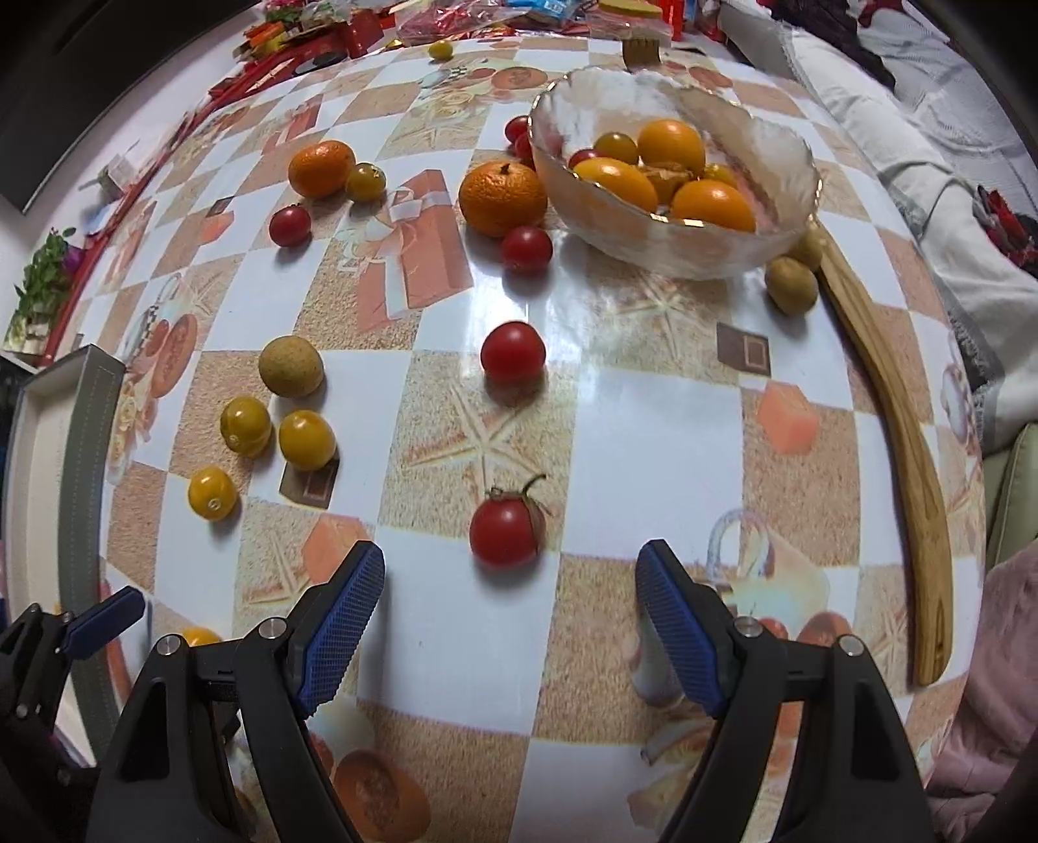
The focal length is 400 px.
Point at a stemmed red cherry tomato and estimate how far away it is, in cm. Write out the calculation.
Position in the image: (506, 529)
Edge pixels: (507, 491), (508, 569)
Apparent size = sqrt((508 - 507)^2 + (569 - 491)^2) = 78 px
True size: about 2.3 cm
Depth = focal length * true size / apparent size = 400 * 2.3 / 78 = 11.8 cm
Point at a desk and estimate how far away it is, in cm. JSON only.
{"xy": [656, 454], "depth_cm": 12.9}
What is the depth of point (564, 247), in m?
0.155
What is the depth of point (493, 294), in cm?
15.1
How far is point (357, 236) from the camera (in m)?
0.169
